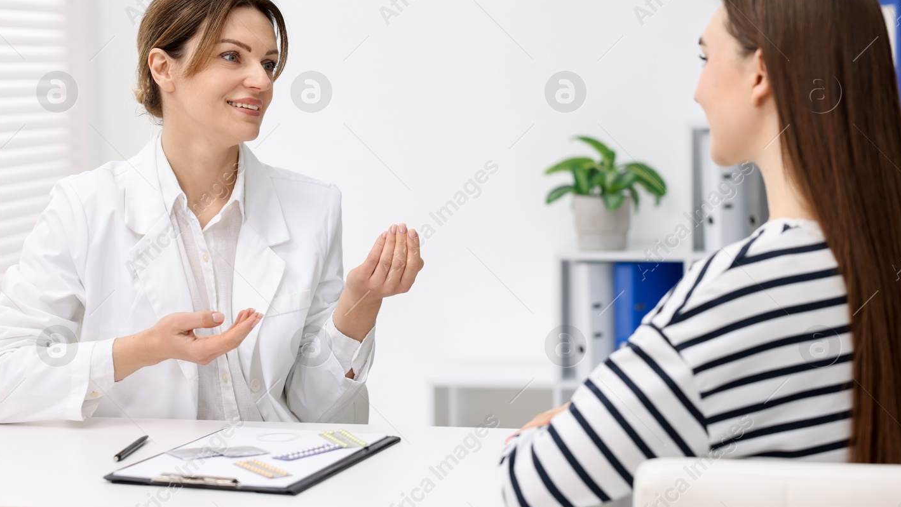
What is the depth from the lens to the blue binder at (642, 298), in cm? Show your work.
Opposite edges: (616, 262), (616, 349)
Real size across the line of sight ~ 17.1 cm
Apparent size = 349 - 262 = 87 px
Focal length ~ 2890 px
Distance from the camera = focal length * real size / apparent size = 2890 * 17.1 / 87 = 568.0 cm
